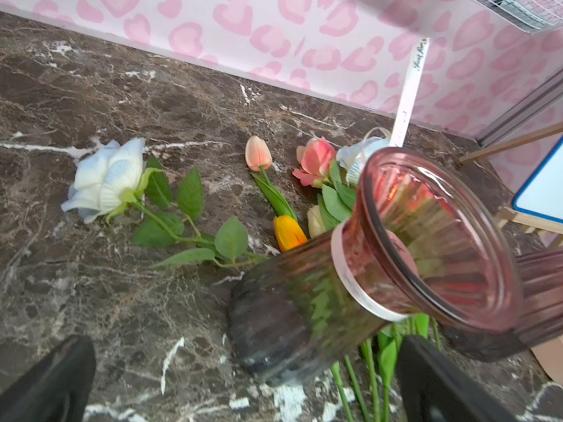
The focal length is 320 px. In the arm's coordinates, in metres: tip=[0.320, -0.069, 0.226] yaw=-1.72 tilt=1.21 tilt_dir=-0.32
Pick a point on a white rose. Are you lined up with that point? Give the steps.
White rose: at (105, 178)
Spot straight below the gripper: (126, 420)
Offset right in the image ≈ -0.065 m
Offset up in the image ≈ 0.160 m
Image right, in the arm's axes = (cos(yaw), sin(yaw)) = (cos(-1.72), sin(-1.72)) = (-0.149, -0.989)
Image up, in the arm's axes = (-sin(yaw), cos(yaw)) = (0.989, -0.149)
Move = offset right · image right + offset up · image up = -0.065 · (-0.149, -0.989) + 0.160 · (0.989, -0.149) = (0.168, 0.040) m
Target = tip + move = (0.320, -0.069) + (0.168, 0.040) = (0.488, -0.029) m
Distance to move = √(0.168² + 0.040²) = 0.173 m
Lined up (within 0.02 m)? 0.173 ≥ 0.02, so no
